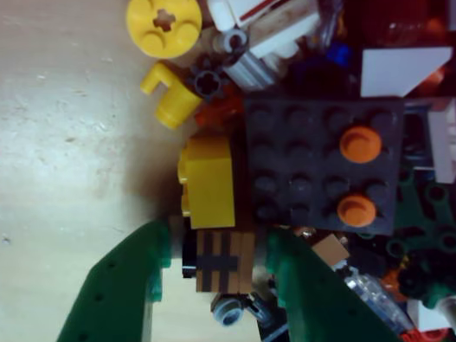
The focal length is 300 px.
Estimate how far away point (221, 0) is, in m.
0.101
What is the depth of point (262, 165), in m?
0.108
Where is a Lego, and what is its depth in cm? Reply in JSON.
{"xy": [159, 0], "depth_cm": 10.6}
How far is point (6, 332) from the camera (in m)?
0.174
